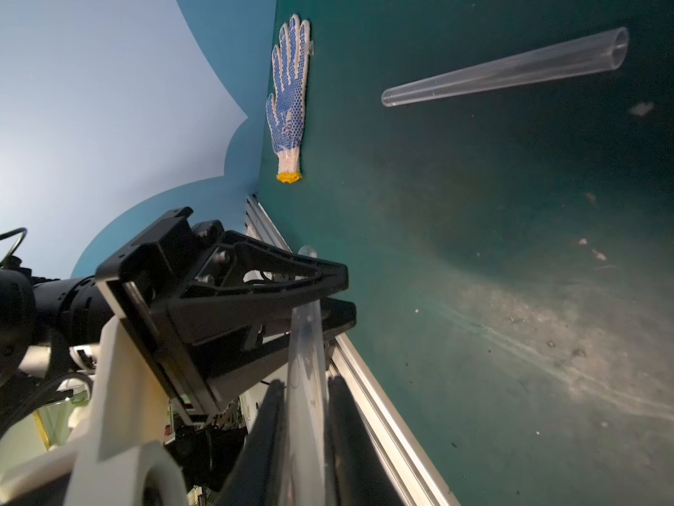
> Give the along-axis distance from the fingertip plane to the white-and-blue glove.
402 millimetres
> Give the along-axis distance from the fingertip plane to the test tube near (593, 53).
95 millimetres
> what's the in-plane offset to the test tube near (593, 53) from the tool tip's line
138 millimetres right; 100 millimetres up
